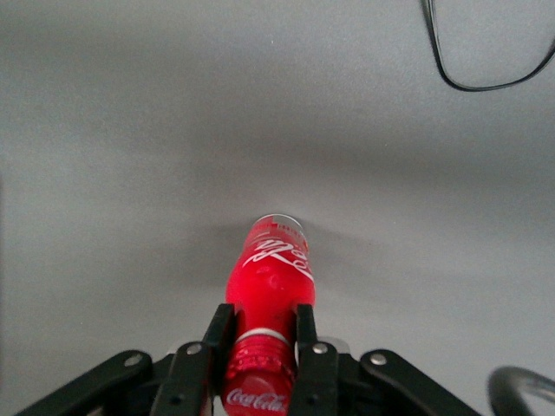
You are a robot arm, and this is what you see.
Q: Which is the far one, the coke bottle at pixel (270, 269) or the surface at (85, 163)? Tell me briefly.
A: The surface at (85, 163), by depth.
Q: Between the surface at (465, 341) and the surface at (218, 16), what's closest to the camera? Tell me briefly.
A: The surface at (218, 16) is closer to the camera.
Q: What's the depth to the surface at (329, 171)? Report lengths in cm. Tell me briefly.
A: The camera is 28.8 cm from the surface at (329, 171).
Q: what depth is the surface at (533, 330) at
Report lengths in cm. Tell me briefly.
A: Close to 31.2 cm.
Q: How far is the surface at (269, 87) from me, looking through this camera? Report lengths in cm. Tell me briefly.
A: Estimated at 27.6 cm.
